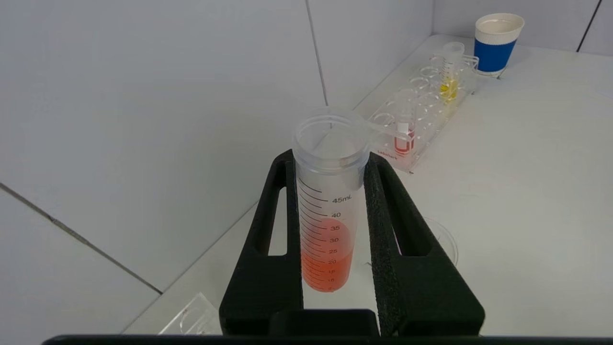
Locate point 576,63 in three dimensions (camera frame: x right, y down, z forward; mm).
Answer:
(515, -200, 577)

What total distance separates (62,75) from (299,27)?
0.295 m

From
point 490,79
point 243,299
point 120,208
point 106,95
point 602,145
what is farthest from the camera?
point 490,79

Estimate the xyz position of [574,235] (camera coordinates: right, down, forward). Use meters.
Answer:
(0.338, 0.081, 0.381)

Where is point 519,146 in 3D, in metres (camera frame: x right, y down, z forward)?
(0.340, -0.037, 0.480)

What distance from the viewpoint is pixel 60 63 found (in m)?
0.264

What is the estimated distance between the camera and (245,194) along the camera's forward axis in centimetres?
50.0

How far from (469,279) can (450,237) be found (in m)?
0.058

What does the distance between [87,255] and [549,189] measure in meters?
0.597

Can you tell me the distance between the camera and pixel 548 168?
0.447 metres

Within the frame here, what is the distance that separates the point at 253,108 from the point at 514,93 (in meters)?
0.472

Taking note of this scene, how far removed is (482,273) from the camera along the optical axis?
14.80 inches

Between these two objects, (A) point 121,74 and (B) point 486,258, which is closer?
(A) point 121,74

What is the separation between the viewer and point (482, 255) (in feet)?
1.277

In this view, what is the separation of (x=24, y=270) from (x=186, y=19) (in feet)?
0.993

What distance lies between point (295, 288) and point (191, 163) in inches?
14.26

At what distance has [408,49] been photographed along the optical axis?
2.280 feet

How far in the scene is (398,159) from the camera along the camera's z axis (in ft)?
1.586

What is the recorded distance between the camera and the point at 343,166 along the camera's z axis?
4.50 inches

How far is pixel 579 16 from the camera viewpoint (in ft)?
1.810

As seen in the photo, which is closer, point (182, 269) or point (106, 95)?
point (106, 95)

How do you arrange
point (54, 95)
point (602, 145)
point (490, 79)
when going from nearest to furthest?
1. point (54, 95)
2. point (602, 145)
3. point (490, 79)

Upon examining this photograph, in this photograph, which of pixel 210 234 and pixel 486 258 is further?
pixel 210 234
